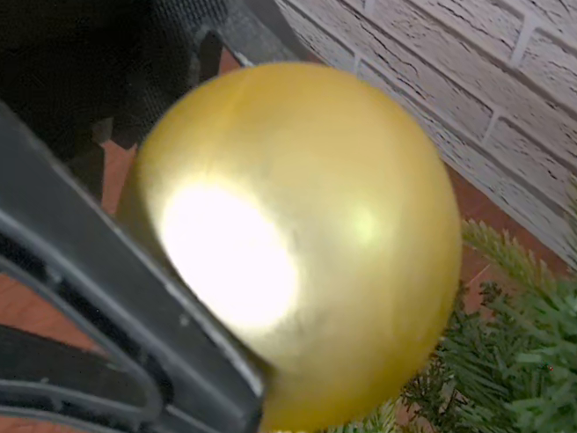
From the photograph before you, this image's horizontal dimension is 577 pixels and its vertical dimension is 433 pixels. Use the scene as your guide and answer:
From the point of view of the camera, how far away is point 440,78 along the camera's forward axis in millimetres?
600

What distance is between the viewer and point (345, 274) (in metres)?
0.085

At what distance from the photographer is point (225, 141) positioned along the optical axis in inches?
3.49

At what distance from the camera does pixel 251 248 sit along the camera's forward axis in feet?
0.276

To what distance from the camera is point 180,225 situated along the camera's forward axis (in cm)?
8.7

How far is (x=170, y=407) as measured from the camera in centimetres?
8.5

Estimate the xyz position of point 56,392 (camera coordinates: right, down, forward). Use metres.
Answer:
(-0.036, 0.026, 0.092)

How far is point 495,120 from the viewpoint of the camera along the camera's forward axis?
0.565 m

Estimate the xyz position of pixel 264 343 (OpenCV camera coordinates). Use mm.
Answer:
(-3, 17, 84)

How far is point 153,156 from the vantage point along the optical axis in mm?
93

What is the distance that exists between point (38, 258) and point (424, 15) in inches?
21.98

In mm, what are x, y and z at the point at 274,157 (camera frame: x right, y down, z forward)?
(-2, -7, 87)

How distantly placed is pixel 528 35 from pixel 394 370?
477 millimetres

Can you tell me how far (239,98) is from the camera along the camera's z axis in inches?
3.62
